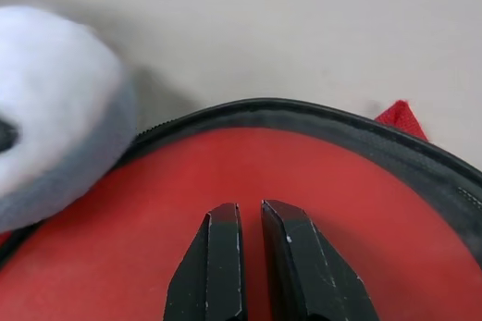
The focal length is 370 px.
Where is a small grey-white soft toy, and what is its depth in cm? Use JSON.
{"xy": [29, 67], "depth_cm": 9.2}
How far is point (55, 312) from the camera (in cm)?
10.5
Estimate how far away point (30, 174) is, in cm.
8.8
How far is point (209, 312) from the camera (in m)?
0.061
